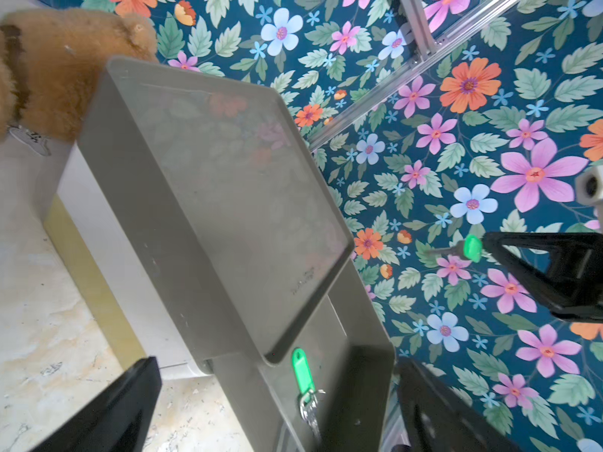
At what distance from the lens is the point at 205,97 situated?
0.196 meters

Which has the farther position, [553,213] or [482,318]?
[482,318]

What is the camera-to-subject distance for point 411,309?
72.1 centimetres

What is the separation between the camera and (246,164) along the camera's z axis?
0.207 metres

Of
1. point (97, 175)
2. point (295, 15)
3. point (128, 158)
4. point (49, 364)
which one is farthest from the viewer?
point (295, 15)

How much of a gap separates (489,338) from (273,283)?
67.1 cm

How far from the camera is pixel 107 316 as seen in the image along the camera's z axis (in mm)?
230

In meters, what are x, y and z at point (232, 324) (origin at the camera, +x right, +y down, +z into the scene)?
(-0.041, 0.054, 0.145)

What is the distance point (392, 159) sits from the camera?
0.764 metres

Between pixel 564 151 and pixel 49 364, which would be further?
pixel 564 151

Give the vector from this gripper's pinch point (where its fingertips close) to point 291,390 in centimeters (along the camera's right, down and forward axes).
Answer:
(-0.2, 9.2, 13.8)

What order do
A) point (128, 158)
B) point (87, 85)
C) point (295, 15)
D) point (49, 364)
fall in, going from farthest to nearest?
point (295, 15), point (87, 85), point (49, 364), point (128, 158)

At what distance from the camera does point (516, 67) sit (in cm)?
60.7

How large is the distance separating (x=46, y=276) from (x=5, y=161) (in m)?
0.125

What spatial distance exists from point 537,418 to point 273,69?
925 mm

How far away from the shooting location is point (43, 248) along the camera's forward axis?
23.9cm

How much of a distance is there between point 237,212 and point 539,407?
766mm

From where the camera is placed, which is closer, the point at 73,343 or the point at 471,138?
the point at 73,343

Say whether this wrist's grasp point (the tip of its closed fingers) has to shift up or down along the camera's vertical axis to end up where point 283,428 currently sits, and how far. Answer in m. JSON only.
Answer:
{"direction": "down", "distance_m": 0.069}

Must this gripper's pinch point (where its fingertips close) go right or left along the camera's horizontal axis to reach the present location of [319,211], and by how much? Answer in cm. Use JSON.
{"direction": "right", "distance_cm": 2.5}

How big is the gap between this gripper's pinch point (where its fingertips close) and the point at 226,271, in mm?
72

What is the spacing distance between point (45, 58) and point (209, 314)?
0.885ft

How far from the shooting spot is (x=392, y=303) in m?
0.752

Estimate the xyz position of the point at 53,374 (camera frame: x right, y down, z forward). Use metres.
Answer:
(-0.230, 0.129, 0.215)

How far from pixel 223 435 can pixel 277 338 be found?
253mm

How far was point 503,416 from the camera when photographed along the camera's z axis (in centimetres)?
60.1

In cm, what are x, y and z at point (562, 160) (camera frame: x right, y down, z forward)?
(53.5, -12.6, 56.2)
